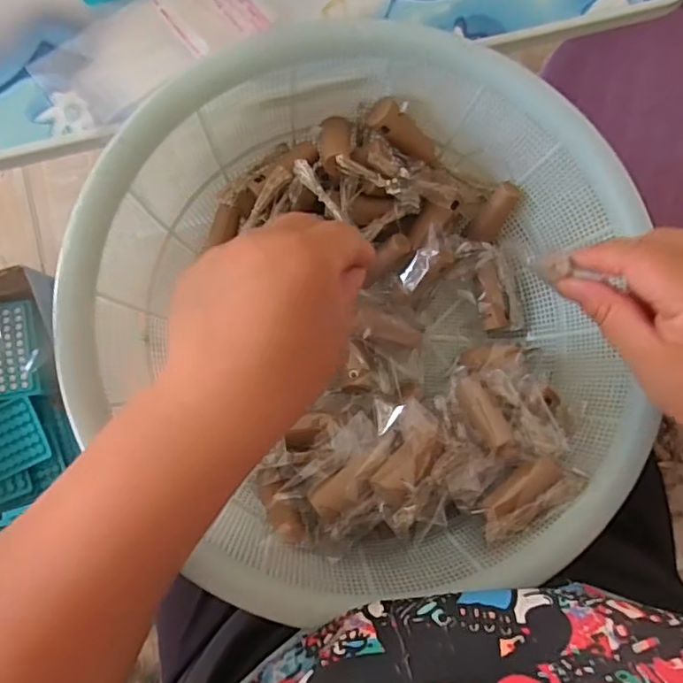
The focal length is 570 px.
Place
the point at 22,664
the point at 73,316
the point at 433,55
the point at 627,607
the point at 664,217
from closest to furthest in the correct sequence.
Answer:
the point at 22,664, the point at 627,607, the point at 73,316, the point at 433,55, the point at 664,217

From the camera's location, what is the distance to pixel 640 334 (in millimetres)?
266

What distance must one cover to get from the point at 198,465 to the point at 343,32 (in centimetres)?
26.3

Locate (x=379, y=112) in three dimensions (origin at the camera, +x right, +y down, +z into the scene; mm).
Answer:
(25, -148, 368)

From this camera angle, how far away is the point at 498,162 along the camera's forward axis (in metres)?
0.39

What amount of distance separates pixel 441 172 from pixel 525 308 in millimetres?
116

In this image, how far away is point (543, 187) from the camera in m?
0.38

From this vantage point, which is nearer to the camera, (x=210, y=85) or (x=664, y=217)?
(x=210, y=85)

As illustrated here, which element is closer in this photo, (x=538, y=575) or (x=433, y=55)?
(x=538, y=575)

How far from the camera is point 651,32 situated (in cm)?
69.2

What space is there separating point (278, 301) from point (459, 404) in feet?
0.60

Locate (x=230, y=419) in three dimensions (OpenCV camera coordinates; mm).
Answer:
(-43, 30, 219)

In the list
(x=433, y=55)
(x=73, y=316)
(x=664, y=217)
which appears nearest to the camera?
(x=73, y=316)

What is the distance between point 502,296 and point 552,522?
0.535 ft

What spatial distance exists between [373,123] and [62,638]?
12.62 inches

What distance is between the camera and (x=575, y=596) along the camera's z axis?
0.792ft

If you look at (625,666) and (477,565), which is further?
(477,565)

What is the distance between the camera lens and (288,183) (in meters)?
0.36

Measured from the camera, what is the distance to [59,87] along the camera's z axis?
34.8 cm

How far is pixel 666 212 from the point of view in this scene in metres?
0.65

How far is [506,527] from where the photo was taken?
32.4 centimetres

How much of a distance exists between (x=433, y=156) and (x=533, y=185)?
0.231 feet

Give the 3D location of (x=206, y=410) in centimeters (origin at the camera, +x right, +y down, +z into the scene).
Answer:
(-5.1, 2.6, 21.7)
